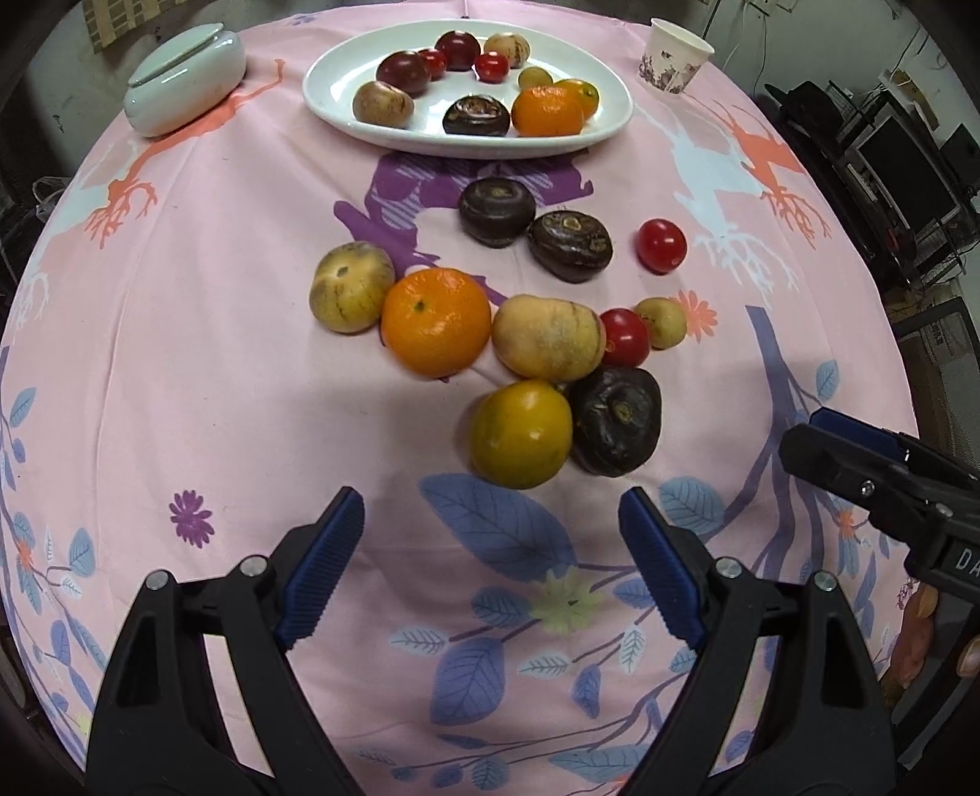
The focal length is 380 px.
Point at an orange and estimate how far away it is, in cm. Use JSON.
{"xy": [433, 313], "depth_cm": 13.6}
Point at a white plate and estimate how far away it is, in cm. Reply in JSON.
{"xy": [321, 87], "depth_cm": 19.2}
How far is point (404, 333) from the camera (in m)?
0.136
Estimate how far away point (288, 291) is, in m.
0.166
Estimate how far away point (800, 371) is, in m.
0.199
